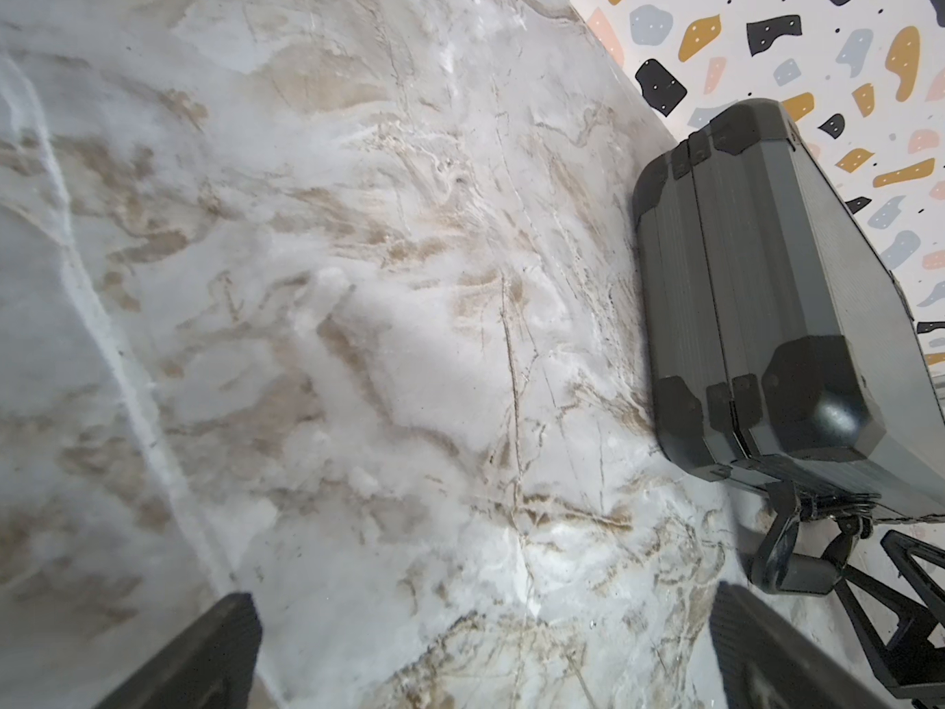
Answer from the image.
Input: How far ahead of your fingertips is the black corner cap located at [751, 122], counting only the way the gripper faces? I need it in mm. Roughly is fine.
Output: 242 mm
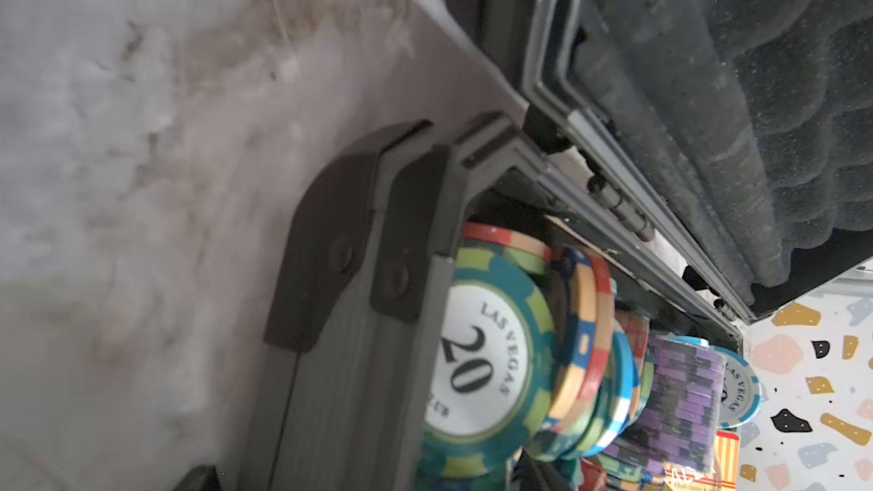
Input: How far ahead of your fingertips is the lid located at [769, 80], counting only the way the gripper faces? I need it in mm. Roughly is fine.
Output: 55 mm
